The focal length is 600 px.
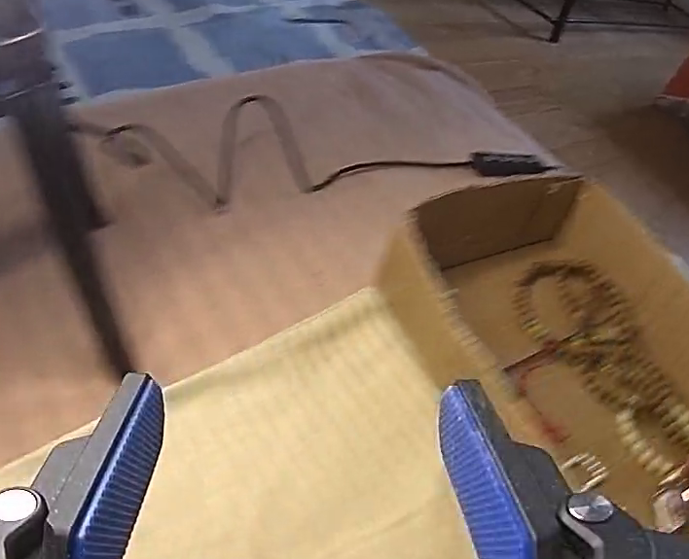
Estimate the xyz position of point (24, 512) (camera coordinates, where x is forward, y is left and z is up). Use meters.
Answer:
(0.072, 0.044, -0.034)

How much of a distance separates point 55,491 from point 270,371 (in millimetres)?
231

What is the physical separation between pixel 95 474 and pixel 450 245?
0.304 metres

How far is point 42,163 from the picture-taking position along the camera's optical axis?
22.5 cm

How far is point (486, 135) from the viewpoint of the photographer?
1.747 feet

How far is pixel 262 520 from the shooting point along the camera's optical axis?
0.255 meters

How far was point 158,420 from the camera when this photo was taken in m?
0.113

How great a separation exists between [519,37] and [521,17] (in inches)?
8.25

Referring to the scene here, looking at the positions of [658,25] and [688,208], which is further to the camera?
[658,25]

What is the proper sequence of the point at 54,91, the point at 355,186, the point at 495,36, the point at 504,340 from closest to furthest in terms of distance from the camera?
the point at 54,91
the point at 504,340
the point at 355,186
the point at 495,36

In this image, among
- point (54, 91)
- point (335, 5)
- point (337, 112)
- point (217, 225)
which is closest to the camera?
point (54, 91)

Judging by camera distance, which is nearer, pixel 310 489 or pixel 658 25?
pixel 310 489

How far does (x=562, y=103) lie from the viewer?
4.555ft

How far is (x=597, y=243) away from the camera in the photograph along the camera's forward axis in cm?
39.5

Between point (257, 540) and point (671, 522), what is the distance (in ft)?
0.706

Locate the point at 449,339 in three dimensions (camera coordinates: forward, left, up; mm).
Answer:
(282, -50, -29)

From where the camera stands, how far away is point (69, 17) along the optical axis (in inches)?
22.26

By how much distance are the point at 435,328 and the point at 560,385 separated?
0.102 m

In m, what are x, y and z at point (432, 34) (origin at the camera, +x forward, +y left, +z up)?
(1.503, -0.244, 0.650)

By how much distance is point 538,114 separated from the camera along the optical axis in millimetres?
1319

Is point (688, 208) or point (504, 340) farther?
point (688, 208)

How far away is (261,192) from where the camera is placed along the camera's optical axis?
0.409 meters

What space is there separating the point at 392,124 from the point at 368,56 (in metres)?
0.128
